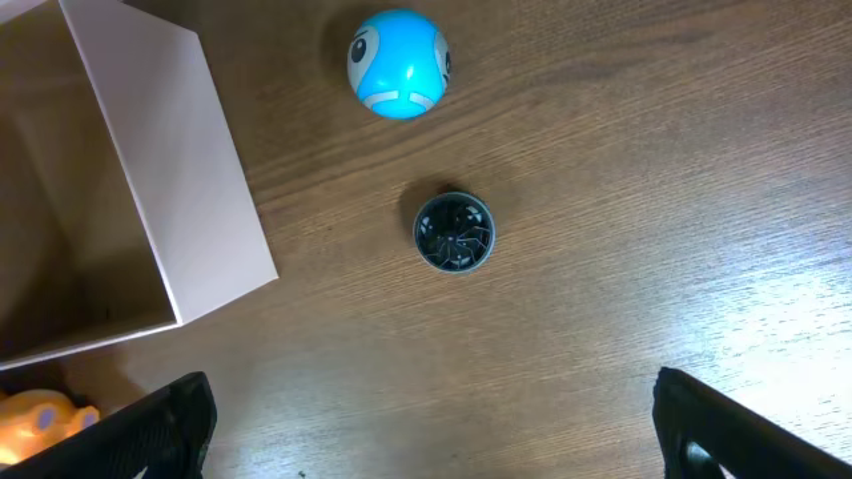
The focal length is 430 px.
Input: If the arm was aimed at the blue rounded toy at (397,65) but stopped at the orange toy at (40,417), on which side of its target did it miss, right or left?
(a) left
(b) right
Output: a
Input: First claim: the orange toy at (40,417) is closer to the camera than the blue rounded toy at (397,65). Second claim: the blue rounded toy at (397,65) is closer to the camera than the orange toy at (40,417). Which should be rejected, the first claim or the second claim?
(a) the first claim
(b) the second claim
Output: a
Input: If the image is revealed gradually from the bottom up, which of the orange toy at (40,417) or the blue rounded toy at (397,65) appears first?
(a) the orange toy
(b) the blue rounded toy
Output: a
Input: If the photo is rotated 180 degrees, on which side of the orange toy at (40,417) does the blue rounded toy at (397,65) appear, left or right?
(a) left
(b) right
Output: a
